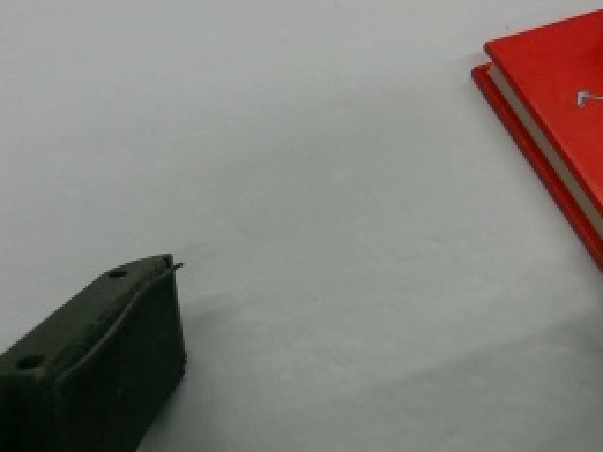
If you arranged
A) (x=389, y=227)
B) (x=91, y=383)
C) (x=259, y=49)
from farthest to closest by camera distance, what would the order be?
(x=259, y=49) → (x=389, y=227) → (x=91, y=383)

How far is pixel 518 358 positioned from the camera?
95 mm

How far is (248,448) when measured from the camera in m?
0.093

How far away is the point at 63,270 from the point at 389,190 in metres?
0.073

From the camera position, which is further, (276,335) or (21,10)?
(21,10)

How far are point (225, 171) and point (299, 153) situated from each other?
18mm

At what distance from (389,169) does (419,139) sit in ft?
0.038

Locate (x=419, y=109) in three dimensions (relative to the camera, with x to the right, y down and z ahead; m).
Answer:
(0.030, -0.029, 0.125)

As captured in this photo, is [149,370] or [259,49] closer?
[149,370]

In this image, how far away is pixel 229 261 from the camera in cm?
11.1

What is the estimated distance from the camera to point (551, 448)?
8.7 centimetres

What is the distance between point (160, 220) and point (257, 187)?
23mm

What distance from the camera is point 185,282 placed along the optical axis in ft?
0.360

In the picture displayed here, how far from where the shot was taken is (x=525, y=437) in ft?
0.289

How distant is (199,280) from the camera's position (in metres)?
0.109

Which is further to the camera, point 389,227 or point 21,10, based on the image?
point 21,10

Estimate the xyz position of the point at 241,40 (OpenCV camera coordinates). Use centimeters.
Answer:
(-1.6, -5.0, 14.1)

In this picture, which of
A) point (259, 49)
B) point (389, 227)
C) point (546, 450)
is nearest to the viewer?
point (546, 450)

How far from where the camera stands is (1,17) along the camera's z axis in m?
0.151

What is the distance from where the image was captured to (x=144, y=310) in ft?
0.257

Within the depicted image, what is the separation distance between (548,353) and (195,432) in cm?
7.0

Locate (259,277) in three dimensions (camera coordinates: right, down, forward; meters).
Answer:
(-0.008, 0.011, 0.108)

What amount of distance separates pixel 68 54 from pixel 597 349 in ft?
0.488
